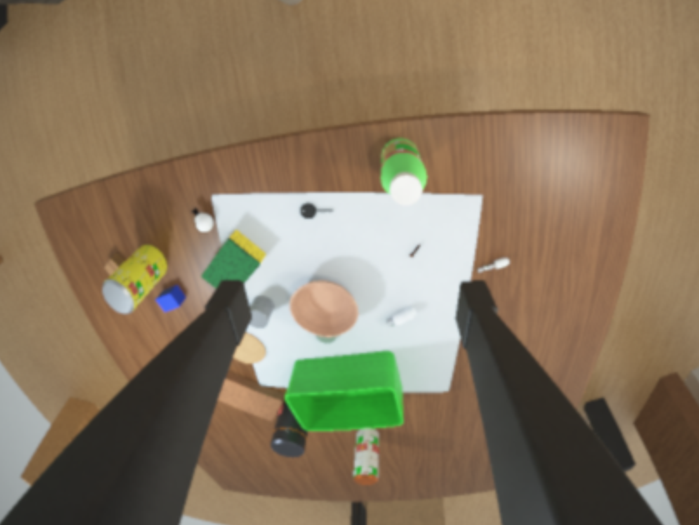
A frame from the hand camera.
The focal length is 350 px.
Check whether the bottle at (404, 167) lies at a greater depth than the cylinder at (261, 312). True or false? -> false
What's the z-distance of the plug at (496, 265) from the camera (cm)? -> 51.0 cm
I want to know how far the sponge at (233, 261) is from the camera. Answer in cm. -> 52.0 cm
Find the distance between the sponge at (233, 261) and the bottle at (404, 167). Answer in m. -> 0.306 m
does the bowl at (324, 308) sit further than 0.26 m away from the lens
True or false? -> true
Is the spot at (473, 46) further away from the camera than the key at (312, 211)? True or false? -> true
